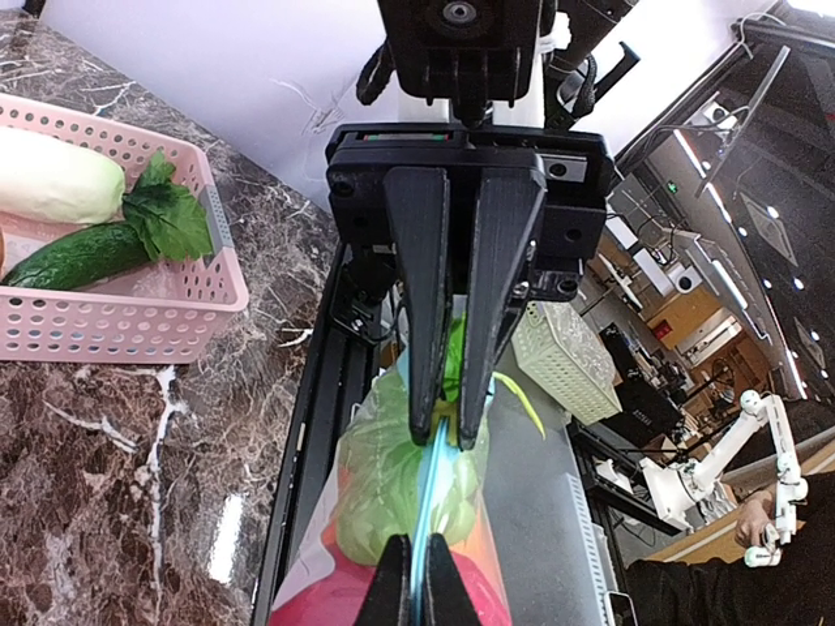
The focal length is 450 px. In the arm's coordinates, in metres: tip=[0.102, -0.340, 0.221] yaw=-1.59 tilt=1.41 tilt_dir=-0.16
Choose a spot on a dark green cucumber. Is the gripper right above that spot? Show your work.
Dark green cucumber: at (102, 251)
Where the gripper would land: below the image
Gap right in the image ≈ -0.161 m
Gap up in the image ≈ 0.218 m
Image right, in the arm's axes = (cos(yaw), sin(yaw)) = (cos(-1.59), sin(-1.59)) = (-0.019, -1.000)
Image up, in the arm's axes = (-sin(yaw), cos(yaw)) = (1.000, -0.019)
Move = gap right × image right + gap up × image up = -0.161 × (-0.019, -1.000) + 0.218 × (1.000, -0.019) = (0.221, 0.157) m
Goal = tip + move = (0.102, -0.340) + (0.221, 0.157) = (0.323, -0.183) m
Length of the move = √(0.221² + 0.157²) = 0.271 m
Lined up (within 0.02 m)? 0.271 ≥ 0.02, so no
